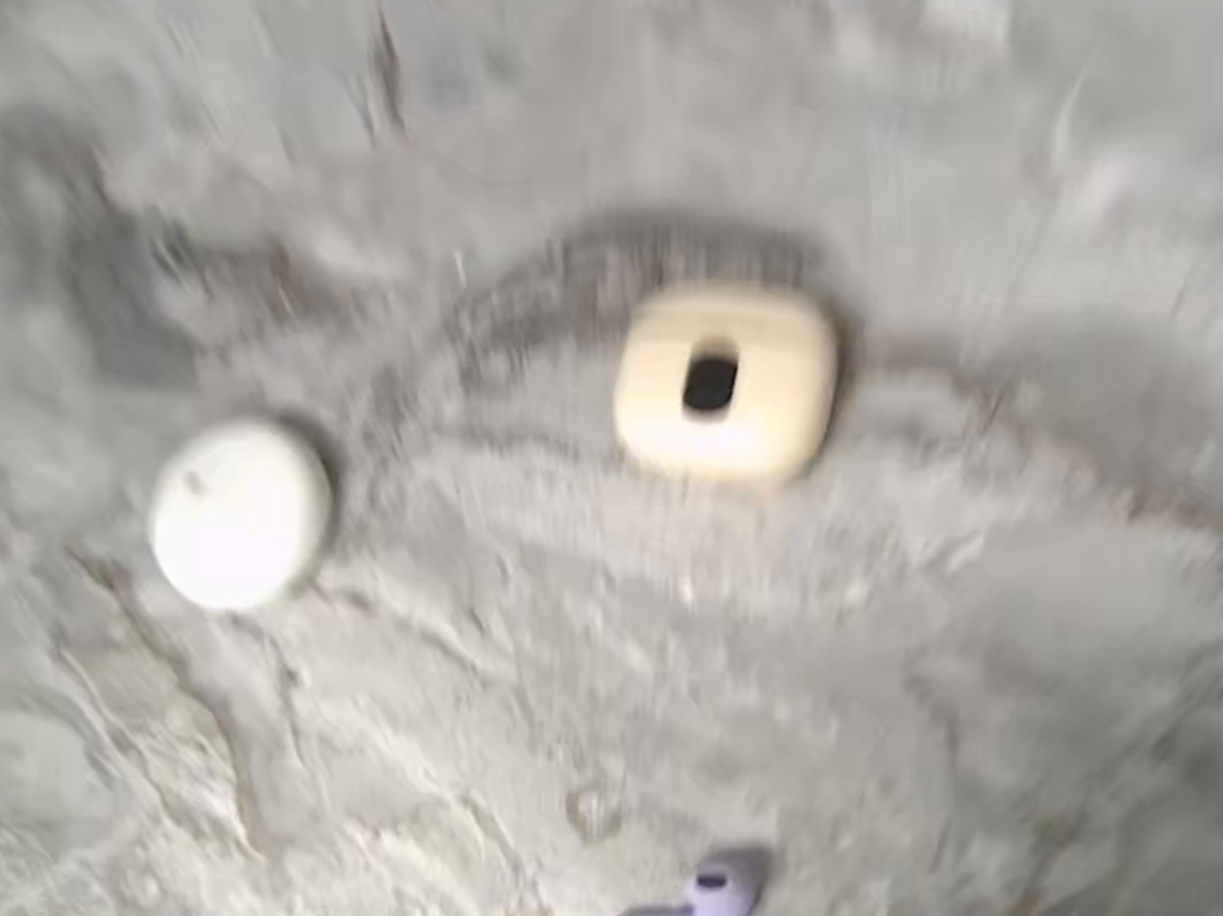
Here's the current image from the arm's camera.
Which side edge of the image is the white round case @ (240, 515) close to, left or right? left
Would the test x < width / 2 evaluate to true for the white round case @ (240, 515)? yes
